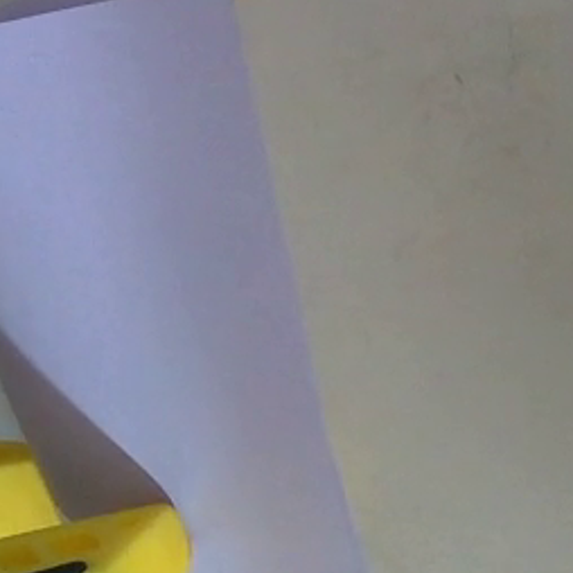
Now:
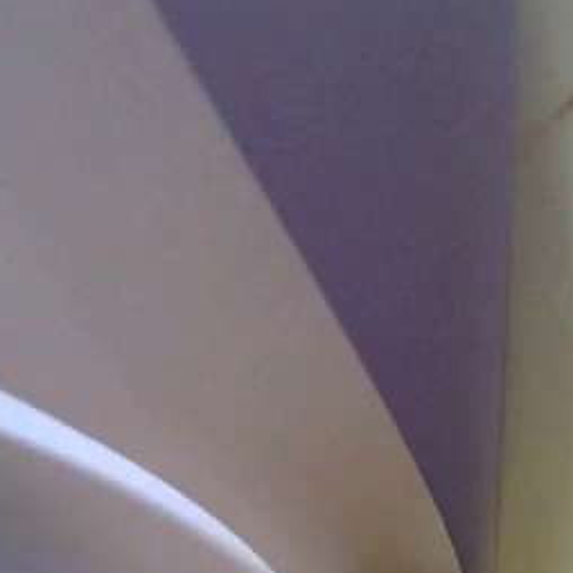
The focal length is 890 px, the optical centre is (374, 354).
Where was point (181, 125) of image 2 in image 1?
[149, 201]
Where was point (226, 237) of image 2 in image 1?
[175, 242]
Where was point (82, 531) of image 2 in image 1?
[176, 440]
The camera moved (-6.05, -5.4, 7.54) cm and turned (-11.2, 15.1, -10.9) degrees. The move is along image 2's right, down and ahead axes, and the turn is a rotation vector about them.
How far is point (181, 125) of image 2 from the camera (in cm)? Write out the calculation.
In image 1: (149, 201)
Lens distortion: small
Corrected for the turn = (149, 201) rotated by (11.2, -15.1, 10.9) degrees = (-90, -88)
Disparity in x = -90 - 181 = -271 px
Pixels from centre = -90 - 374 = -464 px
Depth = (focal length * move right - pixels from centre * move ahead) / disparity = (890 * (-6.05) - (-464) * 7.54) / (-271) = (-5384.5 - (-3498.56)) / (-271) = -1885.94 / (-271) = 7.0 cm
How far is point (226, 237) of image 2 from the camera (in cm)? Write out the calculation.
In image 1: (175, 242)
Lens distortion: small
Corrected for the turn = (175, 242) rotated by (11.2, -15.1, 10.9) degrees = (-63, -30)
Disparity in x = -63 - 226 = -289 px
Pixels from centre = -63 - 374 = -437 px
Depth = (focal length * move right - pixels from centre * move ahead) / disparity = (890 * (-6.05) - (-437) * 7.54) / (-289) = (-5384.5 - (-3294.98)) / (-289) = -2089.52 / (-289) = 7.2 cm
